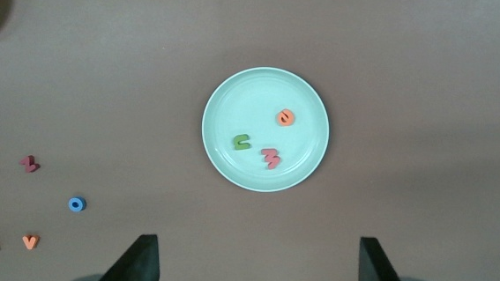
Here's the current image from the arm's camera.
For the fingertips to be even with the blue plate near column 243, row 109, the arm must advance 0.39m.
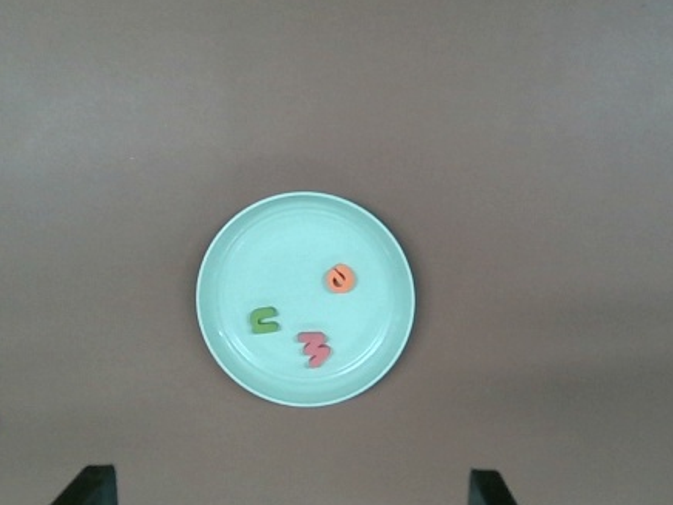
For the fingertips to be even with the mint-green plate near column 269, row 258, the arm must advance 0.40m.
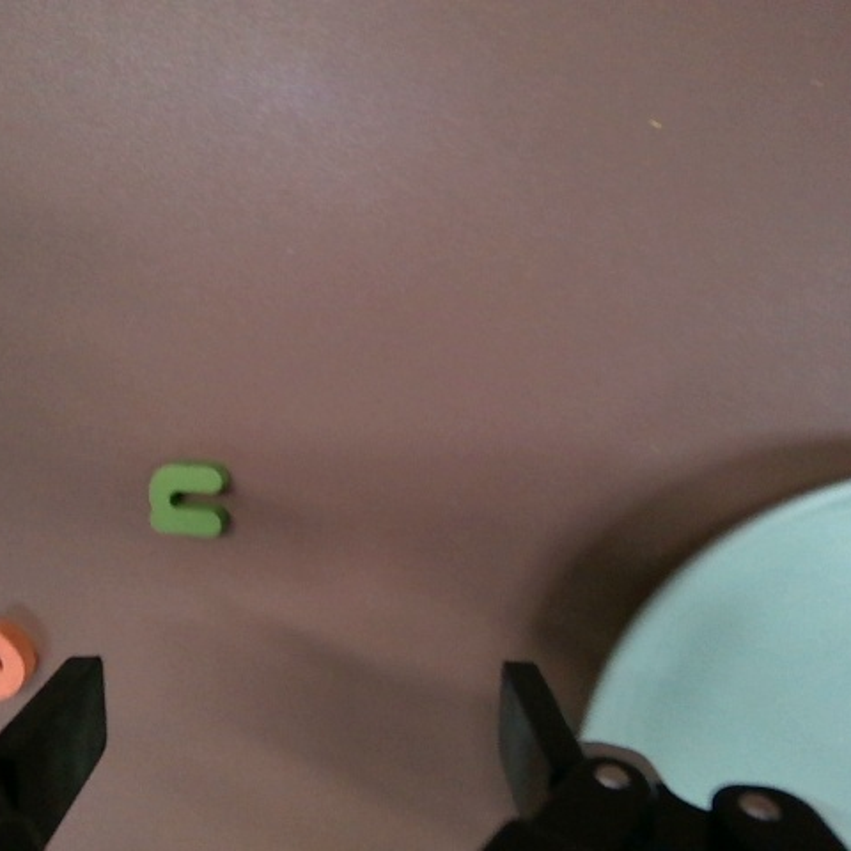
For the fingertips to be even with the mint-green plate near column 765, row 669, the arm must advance 0.05m.
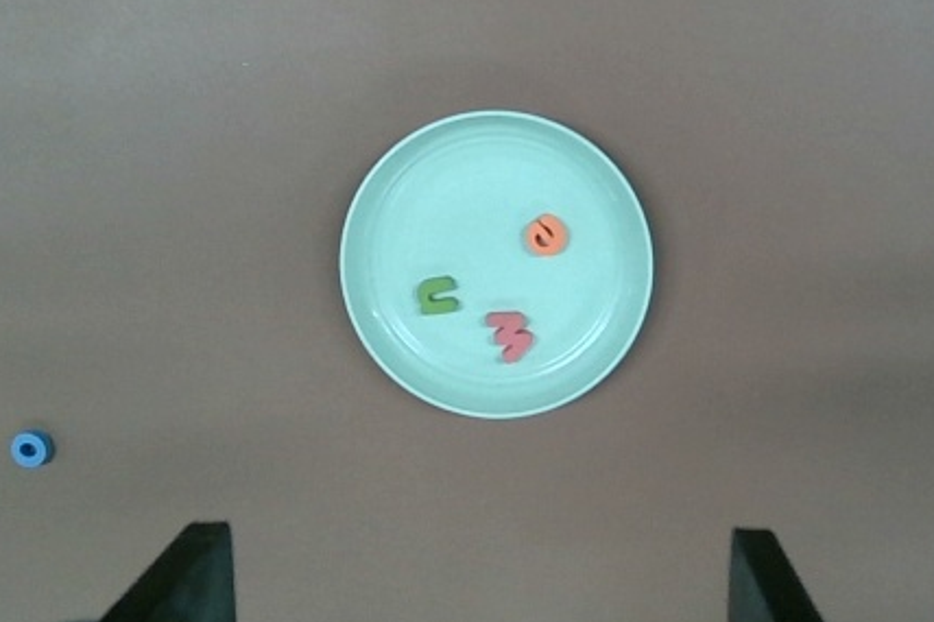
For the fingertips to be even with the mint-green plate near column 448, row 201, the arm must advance 0.39m.
